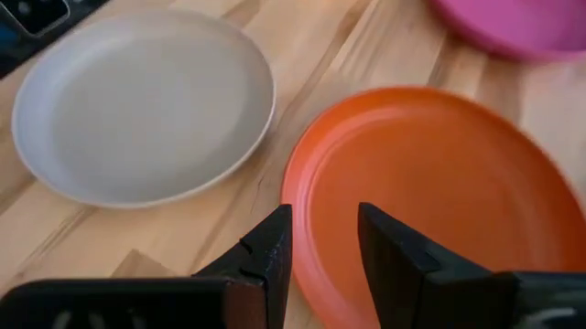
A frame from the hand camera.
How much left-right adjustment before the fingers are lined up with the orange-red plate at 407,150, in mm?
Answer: 76 millimeters to the right
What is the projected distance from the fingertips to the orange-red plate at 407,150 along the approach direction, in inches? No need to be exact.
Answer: roughly 5 inches
